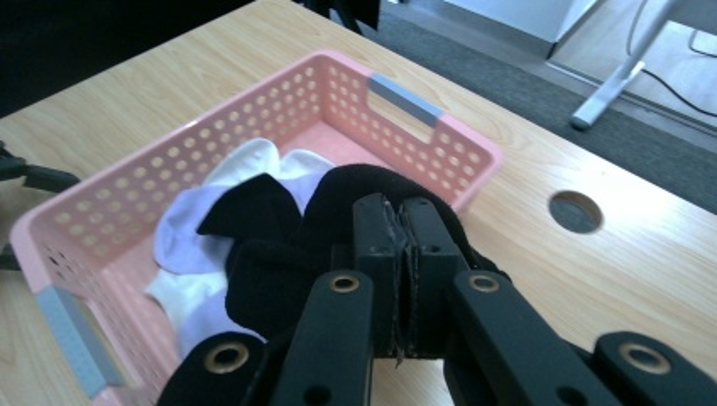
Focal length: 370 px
the spot at pixel (430,215) distance from viewpoint:
10 centimeters
line length the spot at pixel (88,63) to the spot at pixel (68,279):
94 centimeters
the spot at pixel (430,215) to the spot at pixel (190,98) dist:
43 centimeters
camera-to-spot at pixel (68,279) distance:
24 centimeters
Distance (the spot at pixel (132,168), the spot at pixel (425,307)):
28 centimeters
depth reading for the spot at pixel (132,168):
28 centimeters
estimated depth of the spot at pixel (190,98):
44 centimeters
